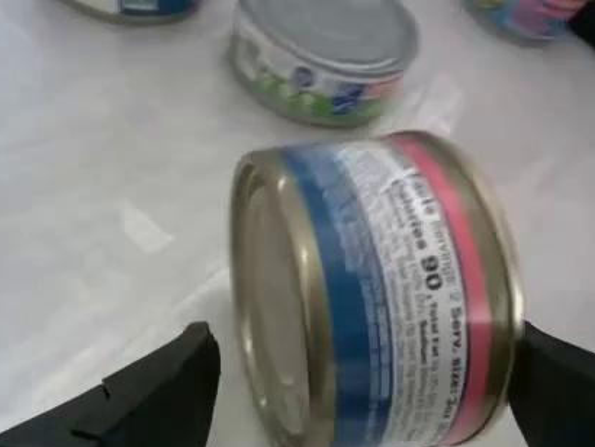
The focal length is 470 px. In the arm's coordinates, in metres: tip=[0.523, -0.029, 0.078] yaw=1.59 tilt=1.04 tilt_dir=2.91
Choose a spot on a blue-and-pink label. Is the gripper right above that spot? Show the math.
Blue-and-pink label: pixel (398, 292)
Where the gripper would land: (358, 347)
Error right in the image ≈ -0.006 m (measured parallel to the ground, though from here the point appears right of the landing spot)
Error up in the image ≈ -0.004 m
Image right, in the arm's axes = (cos(yaw), sin(yaw)) = (cos(1.59), sin(1.59)) = (-0.019, 1.000)
Image up, in the arm's axes = (-sin(yaw), cos(yaw)) = (-1.000, -0.019)
Move = error right × image right + error up × image up = -0.006 × (-0.019, 1.000) + (-0.004) × (-1.000, -0.019) = (0.004, -0.006) m
New position = tip + move = (0.523, -0.029) + (0.004, -0.006) = (0.527, -0.035) m
Distance to move = √(0.004² + (-0.006)²) = 0.007 m
Lined up (within 0.02 m)? 0.007 < 0.02, so yes
